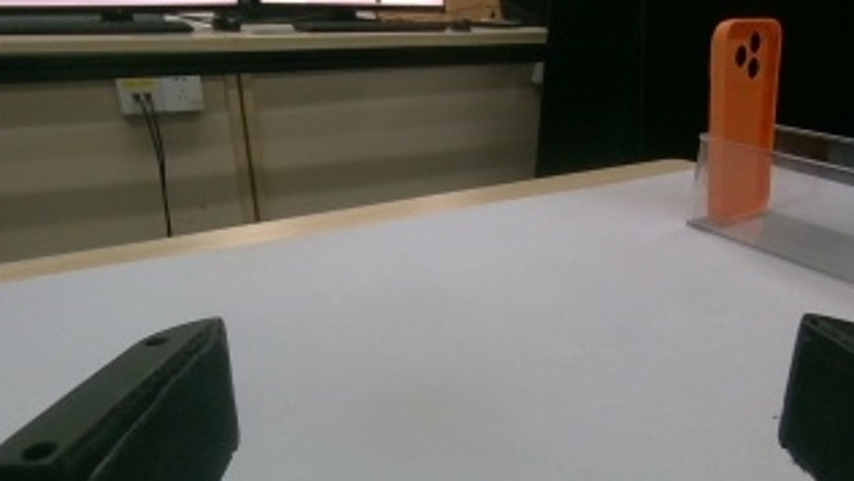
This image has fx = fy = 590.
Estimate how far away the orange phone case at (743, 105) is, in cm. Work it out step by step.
Physical size: about 14.9 cm
Edge pixels: (738, 218), (747, 21)
Size in pixels = sqrt((747 - 738)^2 + (218 - 21)^2) = 197 px
Depth = focal length * physical size / size in pixels = 590 * 14.9 / 197 = 44.6 cm
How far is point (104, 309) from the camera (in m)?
0.338
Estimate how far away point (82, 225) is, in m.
1.324
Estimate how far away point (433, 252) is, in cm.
42.3
